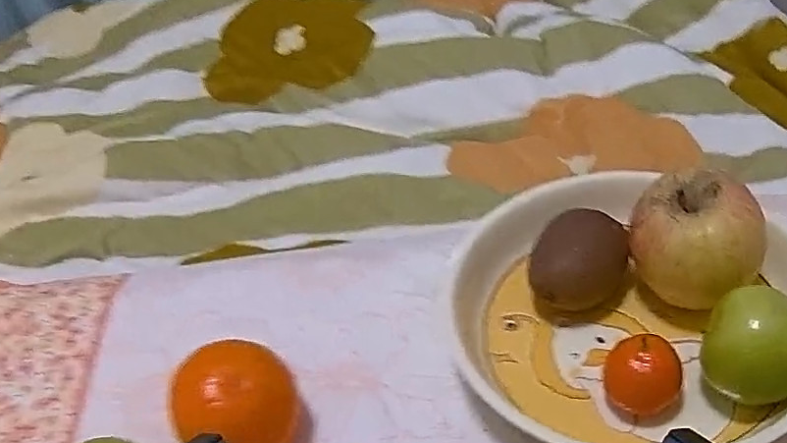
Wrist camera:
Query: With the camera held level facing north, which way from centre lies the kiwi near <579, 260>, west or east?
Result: east
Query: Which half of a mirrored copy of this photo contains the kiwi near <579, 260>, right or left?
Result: left
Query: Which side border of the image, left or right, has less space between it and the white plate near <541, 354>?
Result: right
